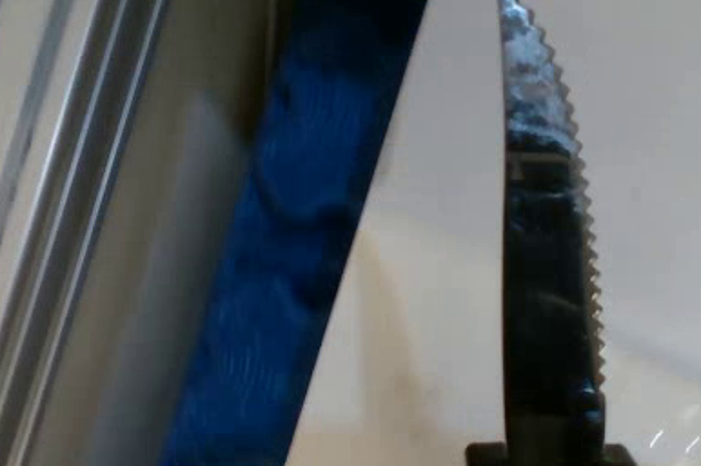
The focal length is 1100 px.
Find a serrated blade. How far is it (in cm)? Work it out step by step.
Pixel: (551, 262)
Endpoints: (505, 218), (589, 216)
Size in the image = √((589 − 505)² + (218 − 216)²) = 84 px
Real size ≈ 1.3 cm
Distance from the camera = focal length × real size ÷ size in the image = 1100 × 1.3 ÷ 84 = 17.0 cm
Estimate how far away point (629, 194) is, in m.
0.37
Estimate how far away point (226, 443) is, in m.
0.62
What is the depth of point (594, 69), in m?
0.38
